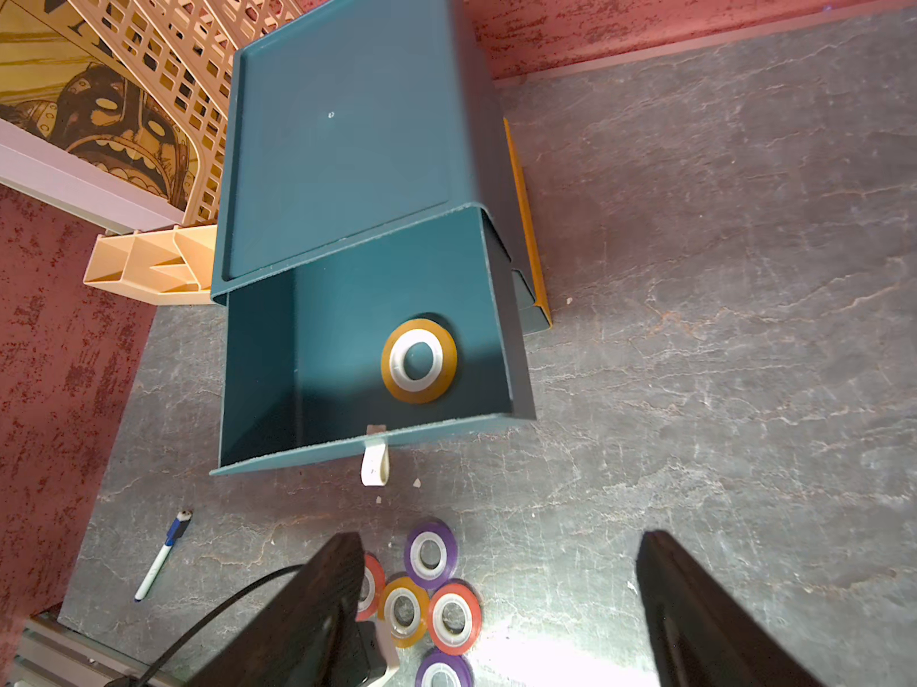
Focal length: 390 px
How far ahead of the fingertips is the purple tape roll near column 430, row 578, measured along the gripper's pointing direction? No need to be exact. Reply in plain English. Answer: The forward distance from the fingertips along the approach axis to the purple tape roll near column 430, row 578 is 17 cm.
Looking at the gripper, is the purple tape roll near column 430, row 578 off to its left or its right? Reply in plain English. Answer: Aligning the TCP with the purple tape roll near column 430, row 578 requires a shift to the left.
